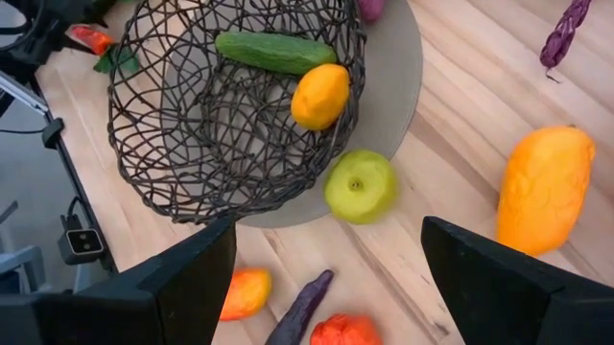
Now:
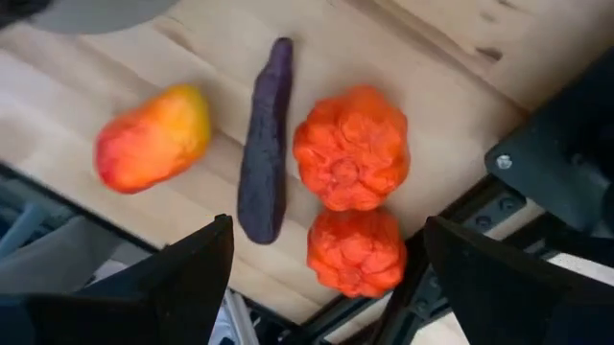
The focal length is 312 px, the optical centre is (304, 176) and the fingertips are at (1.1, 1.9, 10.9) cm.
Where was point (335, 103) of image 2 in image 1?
[345, 319]
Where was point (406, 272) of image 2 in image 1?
out of view
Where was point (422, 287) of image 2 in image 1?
out of view
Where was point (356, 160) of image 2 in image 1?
out of view
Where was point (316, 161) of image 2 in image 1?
out of view
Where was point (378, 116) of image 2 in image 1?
[367, 338]
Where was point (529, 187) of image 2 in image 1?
out of view
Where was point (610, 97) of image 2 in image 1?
out of view
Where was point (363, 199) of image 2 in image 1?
out of view
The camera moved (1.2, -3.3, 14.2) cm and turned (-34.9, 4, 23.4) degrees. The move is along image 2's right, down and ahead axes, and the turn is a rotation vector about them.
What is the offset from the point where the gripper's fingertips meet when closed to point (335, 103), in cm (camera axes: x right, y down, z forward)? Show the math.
In image 1: (345, 319)
Lens distortion: small
Corrected for the turn = (345, 319) rotated by (34.9, -4, -23.4) degrees = (333, 103)
Disparity in x = 333 - 335 = -2 px, too small to triangulate
Depth: about 17.9 cm
Right of the camera = (x - centre x) * depth / focal length = (335 - 304) * 17.9 / 312 = 1.8 cm
Down from the camera = (y - centre y) * depth / focal length = (103 - 176) * 17.9 / 312 = -4.2 cm
From the fingertips = (right, down, depth) - fingertips = (1.8, -4.2, 17.9) - (1.1, 1.9, 10.9) = (0.7, -6.1, 7.0) cm
Would the fingertips close on that exact spot? no
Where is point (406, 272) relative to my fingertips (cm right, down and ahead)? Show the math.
In image 1: out of view, so can't triangulate
Depth: about 23.1 cm
Right of the camera = (x - centre x) * depth / focal length = (406 - 304) * 23.1 / 312 = 7.6 cm
Down from the camera = (y - centre y) * depth / focal length = (272 - 176) * 23.1 / 312 = 7.1 cm
From the fingertips = (right, down, depth) - fingertips = (7.6, 7.1, 23.1) - (1.1, 1.9, 10.9) = (6.5, 5.2, 12.2) cm
Would the fingertips close on that exact spot? no
